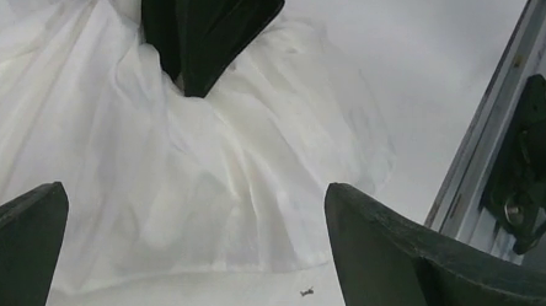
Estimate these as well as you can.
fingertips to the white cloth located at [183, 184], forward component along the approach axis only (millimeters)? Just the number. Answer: 89
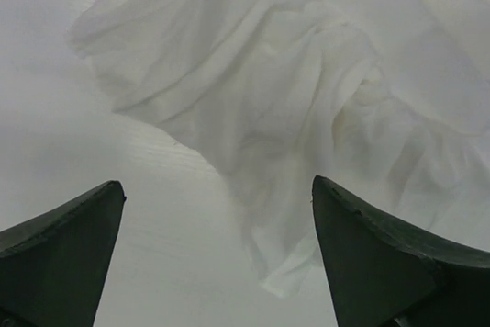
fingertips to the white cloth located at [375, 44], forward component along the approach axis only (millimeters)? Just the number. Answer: 125
